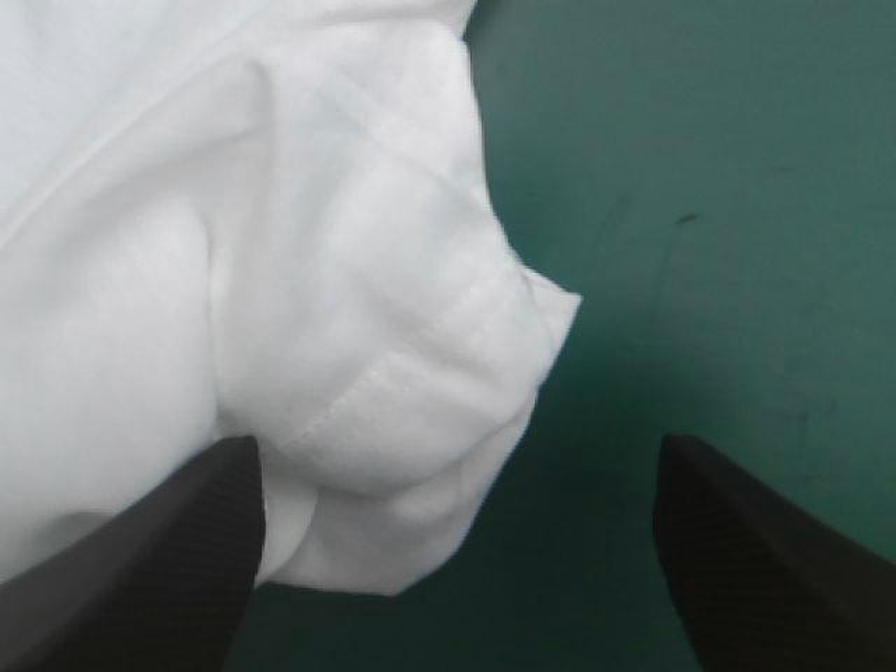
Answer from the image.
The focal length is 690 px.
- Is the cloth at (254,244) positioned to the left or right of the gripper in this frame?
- Left.
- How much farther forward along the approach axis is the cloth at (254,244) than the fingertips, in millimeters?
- About 12 mm.
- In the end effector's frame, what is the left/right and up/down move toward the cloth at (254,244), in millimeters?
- Left: 34 mm, up: 41 mm.
